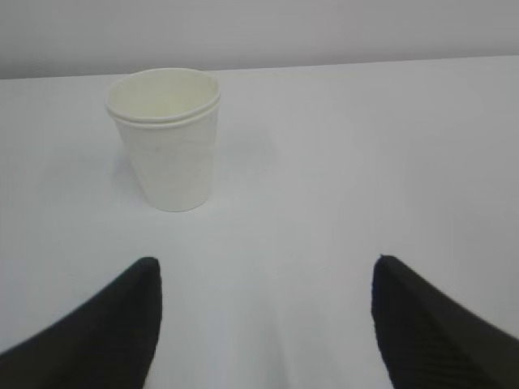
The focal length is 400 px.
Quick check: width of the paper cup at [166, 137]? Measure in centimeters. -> 6.2 centimeters
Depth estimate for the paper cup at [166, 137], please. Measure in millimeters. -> I'd say 246 millimeters.
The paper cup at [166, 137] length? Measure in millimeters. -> Around 99 millimeters long.
